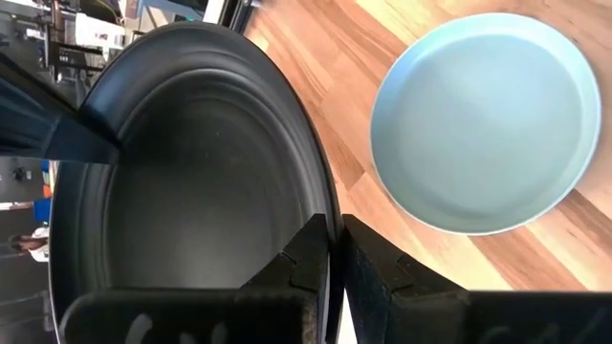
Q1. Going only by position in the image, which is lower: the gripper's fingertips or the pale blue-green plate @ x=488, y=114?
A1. the gripper's fingertips

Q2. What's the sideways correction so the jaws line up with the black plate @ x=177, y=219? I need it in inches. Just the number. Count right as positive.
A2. -3.2

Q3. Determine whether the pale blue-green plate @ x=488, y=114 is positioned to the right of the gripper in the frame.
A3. yes

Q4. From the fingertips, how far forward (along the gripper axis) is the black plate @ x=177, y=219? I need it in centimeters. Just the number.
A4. 5.4

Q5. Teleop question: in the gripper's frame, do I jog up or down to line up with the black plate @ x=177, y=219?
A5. down

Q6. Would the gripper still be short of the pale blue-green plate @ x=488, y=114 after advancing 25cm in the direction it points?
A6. no

